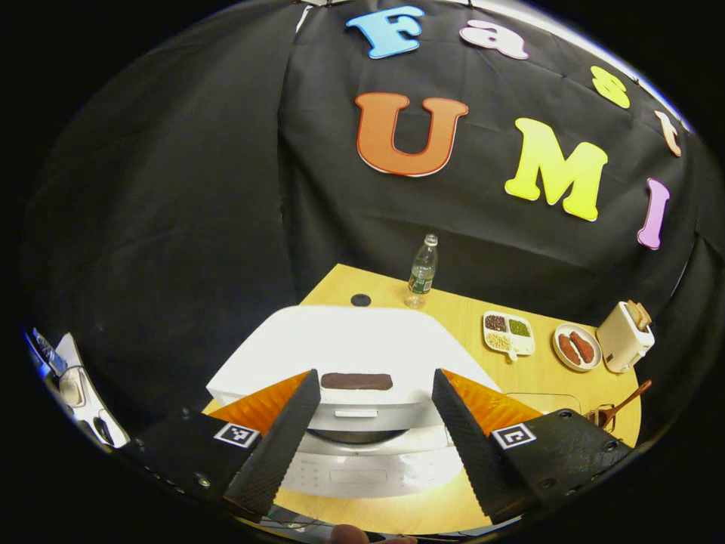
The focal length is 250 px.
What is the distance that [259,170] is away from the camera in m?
0.604

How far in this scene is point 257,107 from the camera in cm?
48.6

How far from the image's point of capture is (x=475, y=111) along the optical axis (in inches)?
17.67

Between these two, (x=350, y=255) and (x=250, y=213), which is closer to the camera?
(x=250, y=213)

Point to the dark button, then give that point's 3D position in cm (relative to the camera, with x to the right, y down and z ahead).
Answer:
(361,301), at (-0.3, 8.2, 59.6)

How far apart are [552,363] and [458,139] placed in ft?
2.255

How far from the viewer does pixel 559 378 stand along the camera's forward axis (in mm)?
355

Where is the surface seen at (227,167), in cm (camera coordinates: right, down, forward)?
(-37.6, -32.0, 52.6)

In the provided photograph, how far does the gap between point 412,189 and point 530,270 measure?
0.451m

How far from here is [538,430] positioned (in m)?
0.054

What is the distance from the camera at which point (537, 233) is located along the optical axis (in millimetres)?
549

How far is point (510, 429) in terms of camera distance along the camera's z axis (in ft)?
0.202

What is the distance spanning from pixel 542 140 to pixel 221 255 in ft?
3.218

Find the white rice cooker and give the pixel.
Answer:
(348, 347)

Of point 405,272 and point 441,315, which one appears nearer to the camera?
point 441,315

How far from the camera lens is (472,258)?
650mm

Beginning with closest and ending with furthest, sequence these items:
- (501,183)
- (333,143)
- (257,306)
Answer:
(501,183)
(333,143)
(257,306)

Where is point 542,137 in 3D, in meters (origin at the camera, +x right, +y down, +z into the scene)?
(0.473, -0.421, 0.411)

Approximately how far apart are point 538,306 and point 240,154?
1073mm
